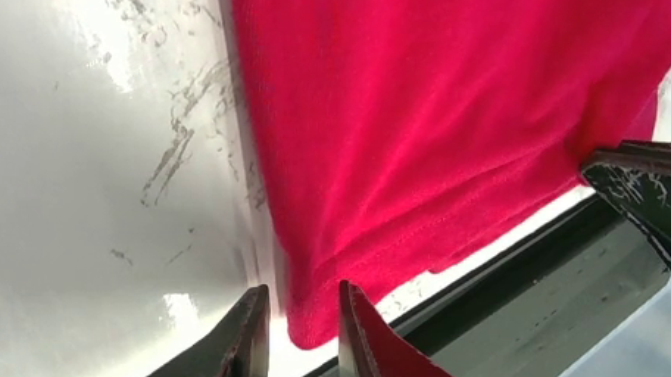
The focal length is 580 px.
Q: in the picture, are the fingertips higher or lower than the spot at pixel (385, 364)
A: higher
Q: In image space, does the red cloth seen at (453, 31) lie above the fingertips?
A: yes
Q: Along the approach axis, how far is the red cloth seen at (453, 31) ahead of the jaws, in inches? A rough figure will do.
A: 2
